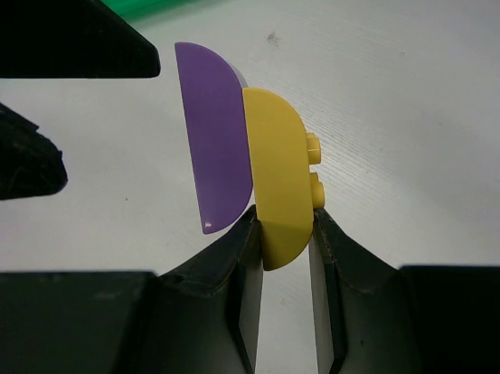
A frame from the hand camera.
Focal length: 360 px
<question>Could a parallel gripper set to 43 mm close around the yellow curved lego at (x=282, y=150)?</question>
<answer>Yes.</answer>
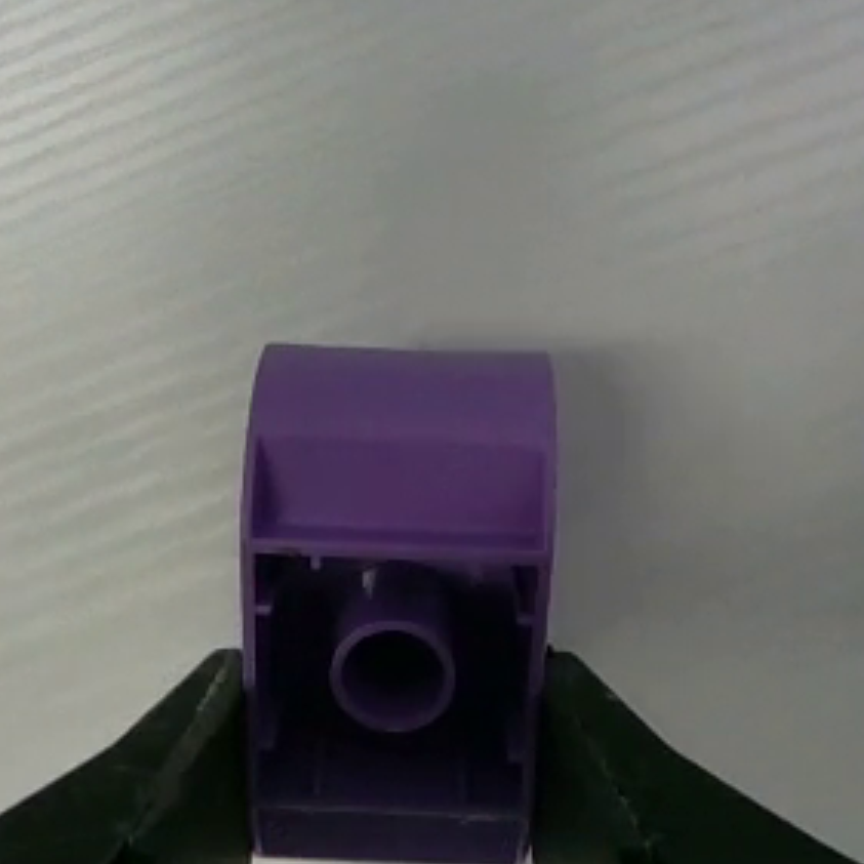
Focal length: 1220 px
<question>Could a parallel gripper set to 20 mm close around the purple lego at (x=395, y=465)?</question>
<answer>No.</answer>
